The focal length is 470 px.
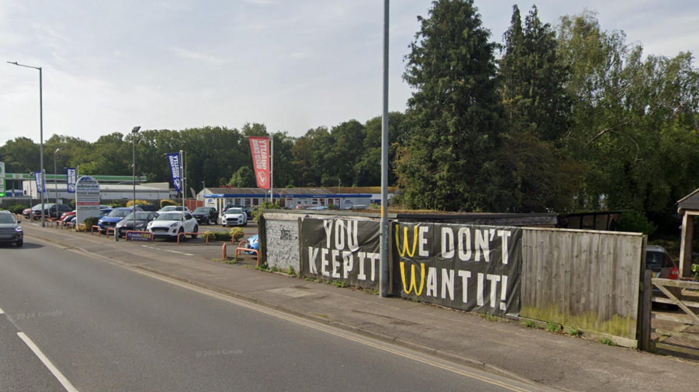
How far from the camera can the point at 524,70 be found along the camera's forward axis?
110 ft

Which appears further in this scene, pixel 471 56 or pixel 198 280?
pixel 471 56

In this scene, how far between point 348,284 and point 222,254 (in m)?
7.67

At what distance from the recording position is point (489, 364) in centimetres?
688

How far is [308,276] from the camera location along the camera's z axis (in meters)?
14.3

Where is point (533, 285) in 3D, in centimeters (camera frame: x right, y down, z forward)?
(349, 171, 902)

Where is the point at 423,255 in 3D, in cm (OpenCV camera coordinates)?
(171, 140, 1104)

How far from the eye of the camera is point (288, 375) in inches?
251

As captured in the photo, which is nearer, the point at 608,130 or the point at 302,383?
the point at 302,383

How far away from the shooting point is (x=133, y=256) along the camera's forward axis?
63.8ft

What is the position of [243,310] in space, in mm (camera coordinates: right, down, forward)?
(-2359, 2548, 10594)

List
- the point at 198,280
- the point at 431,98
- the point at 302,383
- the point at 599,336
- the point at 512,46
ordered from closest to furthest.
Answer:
1. the point at 302,383
2. the point at 599,336
3. the point at 198,280
4. the point at 431,98
5. the point at 512,46

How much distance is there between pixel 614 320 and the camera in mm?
7875

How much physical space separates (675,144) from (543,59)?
10.5 meters

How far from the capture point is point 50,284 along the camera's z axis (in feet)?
42.2

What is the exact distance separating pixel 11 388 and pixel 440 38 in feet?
92.7

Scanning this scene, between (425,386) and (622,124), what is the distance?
3445 centimetres

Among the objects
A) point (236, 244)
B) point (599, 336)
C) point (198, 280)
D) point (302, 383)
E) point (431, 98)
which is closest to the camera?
point (302, 383)

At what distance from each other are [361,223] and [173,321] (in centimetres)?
536

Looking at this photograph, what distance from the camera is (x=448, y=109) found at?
2873 centimetres

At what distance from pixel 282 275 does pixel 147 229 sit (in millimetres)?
15114

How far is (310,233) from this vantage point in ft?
46.7

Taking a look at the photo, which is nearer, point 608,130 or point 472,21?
point 472,21
